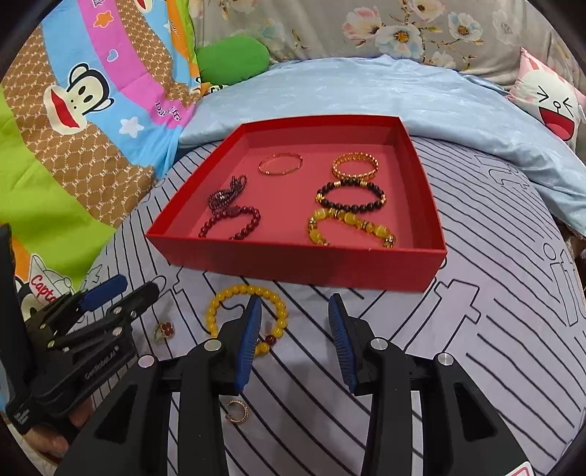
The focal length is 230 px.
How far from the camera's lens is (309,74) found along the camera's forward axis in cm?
61.4

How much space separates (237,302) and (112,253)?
0.234m

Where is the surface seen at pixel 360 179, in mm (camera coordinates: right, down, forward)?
(75, -75, 240)

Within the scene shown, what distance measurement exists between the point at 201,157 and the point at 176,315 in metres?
0.315

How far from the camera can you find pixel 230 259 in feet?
0.560

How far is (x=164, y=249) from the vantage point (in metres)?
0.188

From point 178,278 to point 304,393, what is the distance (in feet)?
0.520

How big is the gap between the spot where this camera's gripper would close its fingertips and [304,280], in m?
0.043

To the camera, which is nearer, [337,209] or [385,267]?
[385,267]

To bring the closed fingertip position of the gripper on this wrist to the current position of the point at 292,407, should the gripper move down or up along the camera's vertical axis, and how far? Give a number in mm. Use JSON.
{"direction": "down", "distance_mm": 68}

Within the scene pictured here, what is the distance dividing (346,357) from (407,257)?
0.235ft

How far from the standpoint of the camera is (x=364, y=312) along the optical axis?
152 millimetres

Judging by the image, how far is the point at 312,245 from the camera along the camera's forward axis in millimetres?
132

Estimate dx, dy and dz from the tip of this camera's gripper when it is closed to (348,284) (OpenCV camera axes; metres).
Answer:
(0.039, -0.009, 0.031)

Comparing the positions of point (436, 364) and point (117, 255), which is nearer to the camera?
point (436, 364)

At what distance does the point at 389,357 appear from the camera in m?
0.068

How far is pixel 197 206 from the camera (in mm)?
248

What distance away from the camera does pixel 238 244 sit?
0.149 m

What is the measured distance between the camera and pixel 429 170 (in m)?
0.239

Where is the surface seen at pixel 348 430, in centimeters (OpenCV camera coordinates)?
(3.4, 11.4, 10.4)

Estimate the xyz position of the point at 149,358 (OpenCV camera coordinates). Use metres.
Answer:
(-0.054, 0.042, 0.065)

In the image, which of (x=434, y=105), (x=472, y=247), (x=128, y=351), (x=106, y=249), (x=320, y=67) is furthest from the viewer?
(x=320, y=67)

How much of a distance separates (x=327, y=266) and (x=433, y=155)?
0.844ft

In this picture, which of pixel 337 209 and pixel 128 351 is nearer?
pixel 128 351

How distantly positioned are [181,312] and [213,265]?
0.053 metres

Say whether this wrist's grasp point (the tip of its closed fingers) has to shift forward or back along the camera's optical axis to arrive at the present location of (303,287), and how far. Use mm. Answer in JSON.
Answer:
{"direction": "forward", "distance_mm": 45}

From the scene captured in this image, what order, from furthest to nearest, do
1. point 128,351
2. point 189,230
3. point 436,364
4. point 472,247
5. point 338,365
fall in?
1. point 189,230
2. point 472,247
3. point 338,365
4. point 128,351
5. point 436,364
